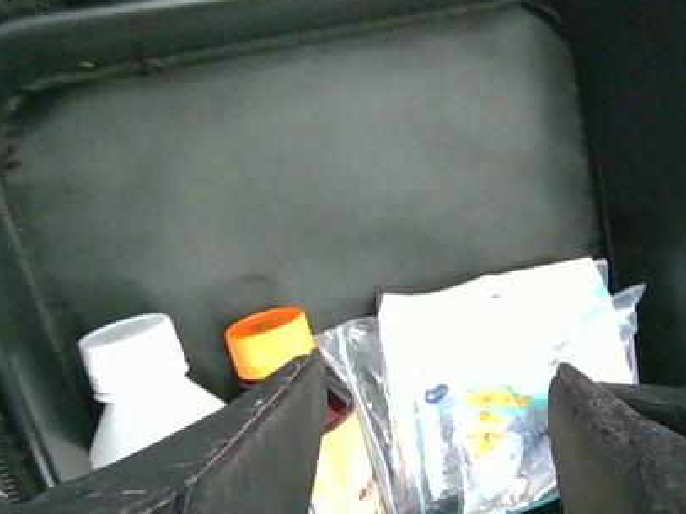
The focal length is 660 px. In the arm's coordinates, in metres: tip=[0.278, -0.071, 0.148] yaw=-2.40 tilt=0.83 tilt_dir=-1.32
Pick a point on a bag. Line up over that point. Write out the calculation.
Bag: at (211, 100)
Where the gripper would land: (294, 292)
Error right in the picture ≈ -0.028 m
Error up in the picture ≈ 0.072 m
Picture right, in the arm's axes = (cos(yaw), sin(yaw)) = (cos(-2.40), sin(-2.40)) = (-0.737, -0.675)
Picture up, in the arm's axes = (-sin(yaw), cos(yaw)) = (0.675, -0.737)
Move = error right × picture right + error up × picture up = -0.028 × (-0.737, -0.675) + 0.072 × (0.675, -0.737) = (0.069, -0.034) m
Target = tip + move = (0.278, -0.071) + (0.069, -0.034) = (0.347, -0.105) m
Length of the move = √(0.069² + (-0.034)²) = 0.077 m
Lined up to begin with (within 0.02 m)? 0.077 ≥ 0.02, so no
